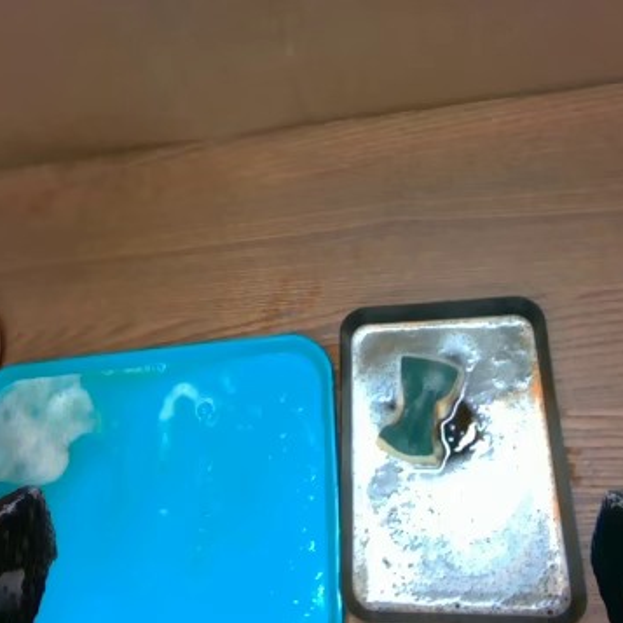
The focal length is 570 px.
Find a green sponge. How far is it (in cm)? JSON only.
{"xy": [407, 435], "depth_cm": 49.5}
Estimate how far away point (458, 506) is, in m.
0.483
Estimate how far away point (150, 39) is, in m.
0.594
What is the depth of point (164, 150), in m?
0.753
